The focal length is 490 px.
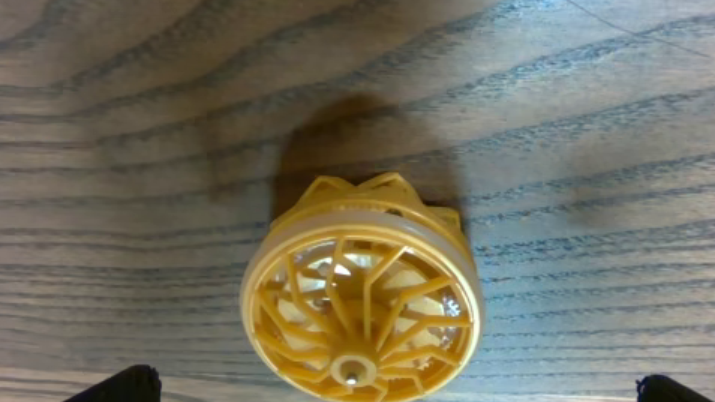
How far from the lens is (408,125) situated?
0.105 metres

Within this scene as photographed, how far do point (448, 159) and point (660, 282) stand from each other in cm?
6.3

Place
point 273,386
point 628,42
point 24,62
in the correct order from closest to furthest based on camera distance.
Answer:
point 628,42 → point 24,62 → point 273,386

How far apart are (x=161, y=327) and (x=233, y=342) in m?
0.021

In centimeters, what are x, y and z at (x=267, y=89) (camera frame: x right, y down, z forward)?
(-1.9, -2.3, 10.6)

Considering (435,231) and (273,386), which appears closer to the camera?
(435,231)

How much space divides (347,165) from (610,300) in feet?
0.248

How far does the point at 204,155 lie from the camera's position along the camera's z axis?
0.115 metres

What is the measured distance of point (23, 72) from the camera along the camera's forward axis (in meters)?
0.112

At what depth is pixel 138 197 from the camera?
12.3 centimetres

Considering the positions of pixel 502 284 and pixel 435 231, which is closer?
pixel 435 231

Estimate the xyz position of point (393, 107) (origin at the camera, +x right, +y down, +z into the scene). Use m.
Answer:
(0.008, -0.020, 0.104)

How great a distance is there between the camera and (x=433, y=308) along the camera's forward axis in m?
0.098

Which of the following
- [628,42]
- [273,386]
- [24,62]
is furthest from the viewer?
[273,386]

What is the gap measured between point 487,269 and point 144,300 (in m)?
0.094

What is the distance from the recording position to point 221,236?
126 millimetres

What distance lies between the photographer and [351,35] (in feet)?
0.322

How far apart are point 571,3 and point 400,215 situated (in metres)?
0.052

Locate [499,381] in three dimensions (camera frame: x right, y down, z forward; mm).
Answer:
(42, 53, 137)

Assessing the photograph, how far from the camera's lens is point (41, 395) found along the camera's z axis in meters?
0.165

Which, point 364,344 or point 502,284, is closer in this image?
point 364,344

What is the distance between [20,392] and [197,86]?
130 millimetres

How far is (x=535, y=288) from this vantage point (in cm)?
12.0
